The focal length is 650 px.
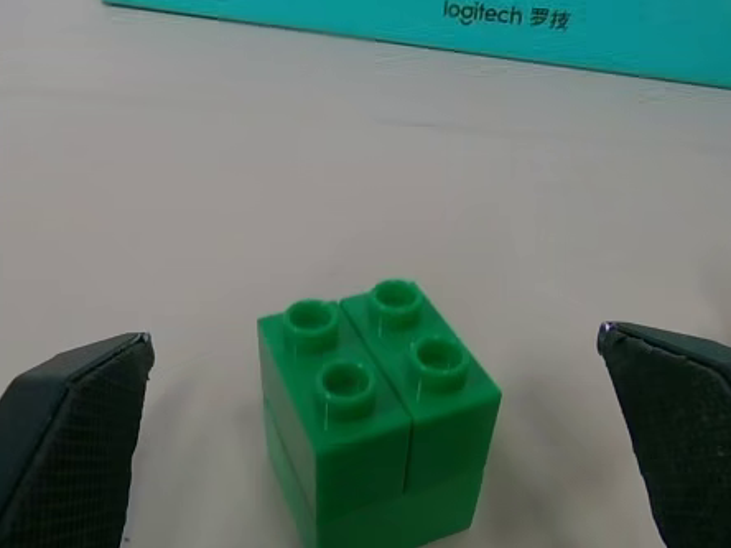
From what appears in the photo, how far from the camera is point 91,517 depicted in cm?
7.0

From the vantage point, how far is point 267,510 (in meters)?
0.121

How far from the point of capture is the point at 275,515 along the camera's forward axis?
12.1cm

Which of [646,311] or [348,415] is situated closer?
[348,415]

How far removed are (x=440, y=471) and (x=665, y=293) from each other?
10.8 centimetres

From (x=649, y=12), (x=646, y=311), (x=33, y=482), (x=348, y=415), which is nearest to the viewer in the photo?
(x=33, y=482)

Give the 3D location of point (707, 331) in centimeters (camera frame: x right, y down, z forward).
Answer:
(8.8, 1.5, 17.0)

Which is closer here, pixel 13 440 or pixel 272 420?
pixel 13 440

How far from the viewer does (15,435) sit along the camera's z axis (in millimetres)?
63

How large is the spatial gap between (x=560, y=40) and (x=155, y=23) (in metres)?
0.210

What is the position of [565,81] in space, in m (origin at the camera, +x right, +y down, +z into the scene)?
(0.093, -0.090, 0.315)

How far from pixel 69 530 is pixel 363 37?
1.027ft

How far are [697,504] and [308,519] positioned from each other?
0.192 feet

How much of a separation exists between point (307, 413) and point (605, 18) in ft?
0.900

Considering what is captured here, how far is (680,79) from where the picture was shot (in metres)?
0.313

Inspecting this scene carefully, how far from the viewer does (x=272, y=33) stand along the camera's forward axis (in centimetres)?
34.7

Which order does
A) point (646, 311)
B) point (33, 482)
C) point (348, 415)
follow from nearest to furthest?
point (33, 482), point (348, 415), point (646, 311)

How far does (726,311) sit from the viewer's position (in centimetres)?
17.8

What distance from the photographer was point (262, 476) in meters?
0.127

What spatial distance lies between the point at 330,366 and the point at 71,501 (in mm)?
45

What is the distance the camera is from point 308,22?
1.119 ft

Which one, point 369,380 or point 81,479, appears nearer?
point 81,479

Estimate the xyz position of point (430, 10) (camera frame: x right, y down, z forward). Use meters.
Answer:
(0.031, -0.127, 0.322)
